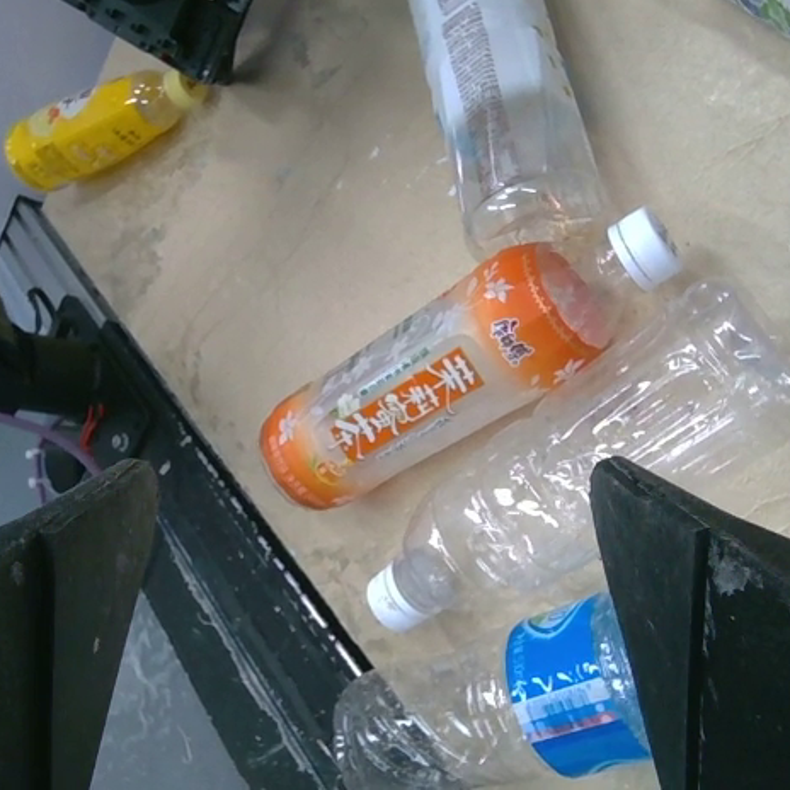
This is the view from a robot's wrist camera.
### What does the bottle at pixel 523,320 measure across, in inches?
2.3 in.

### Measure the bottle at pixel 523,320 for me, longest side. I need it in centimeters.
21.3 cm.

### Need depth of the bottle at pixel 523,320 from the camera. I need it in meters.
0.294 m.

